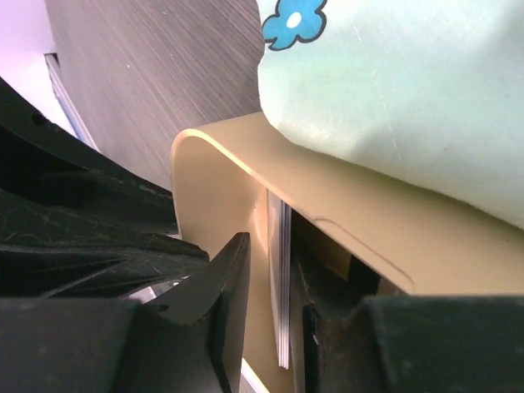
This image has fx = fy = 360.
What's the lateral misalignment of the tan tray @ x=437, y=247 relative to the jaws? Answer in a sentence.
The lateral shift required before the jaws line up with the tan tray @ x=437, y=247 is 36mm to the right.
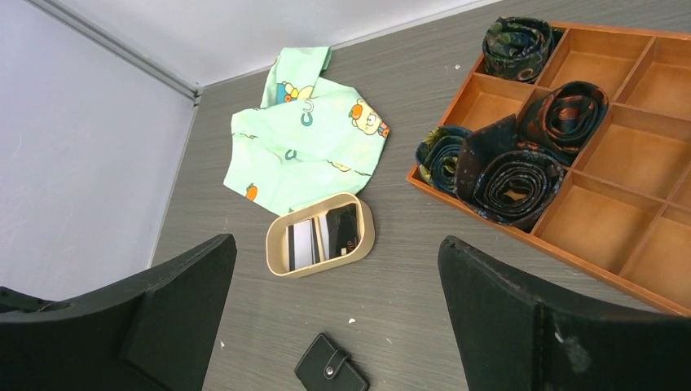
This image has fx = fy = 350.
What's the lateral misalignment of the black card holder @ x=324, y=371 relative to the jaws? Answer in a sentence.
The lateral shift required before the jaws line up with the black card holder @ x=324, y=371 is 20mm to the left.
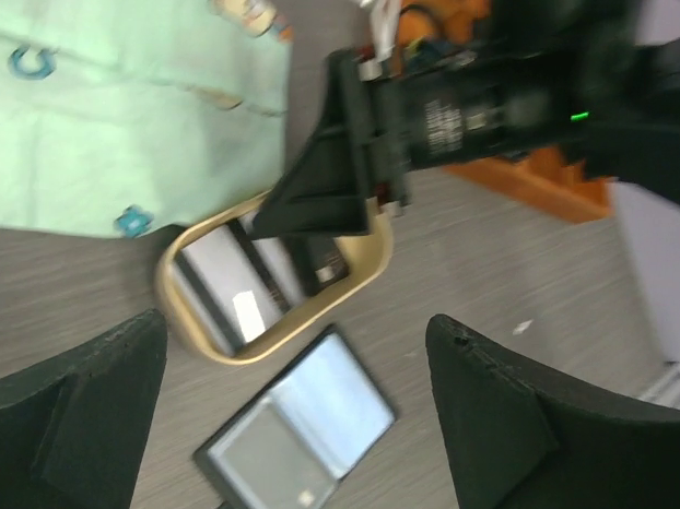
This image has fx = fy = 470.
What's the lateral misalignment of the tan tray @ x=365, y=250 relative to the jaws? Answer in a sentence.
The lateral shift required before the jaws line up with the tan tray @ x=365, y=250 is 58mm to the right.
